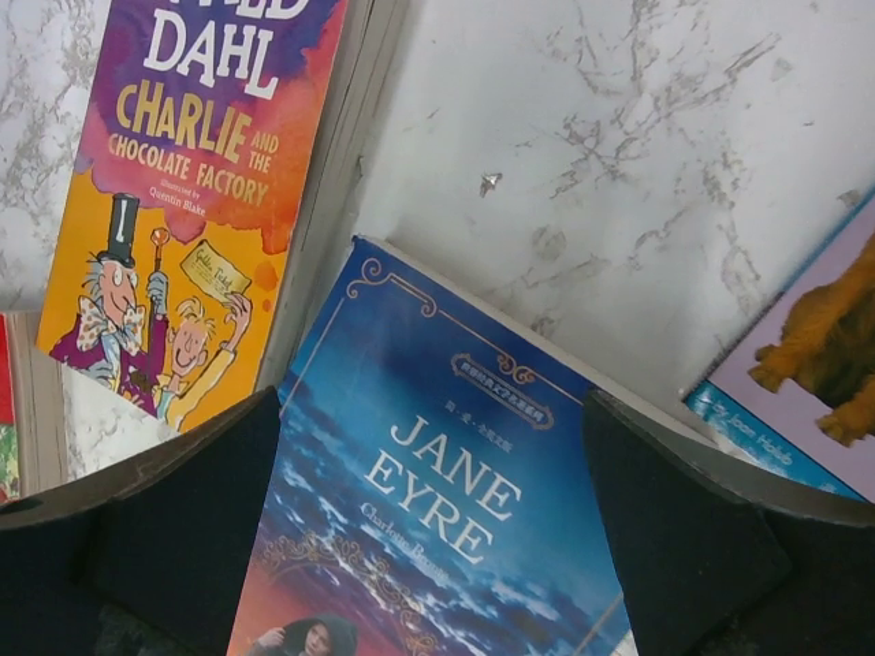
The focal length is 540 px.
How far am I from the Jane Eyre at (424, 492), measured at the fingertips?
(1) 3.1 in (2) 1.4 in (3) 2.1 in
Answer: 3
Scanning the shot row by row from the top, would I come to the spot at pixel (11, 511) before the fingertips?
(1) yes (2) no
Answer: 2
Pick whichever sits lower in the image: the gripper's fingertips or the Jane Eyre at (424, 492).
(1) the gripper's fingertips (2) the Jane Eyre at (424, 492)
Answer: 2
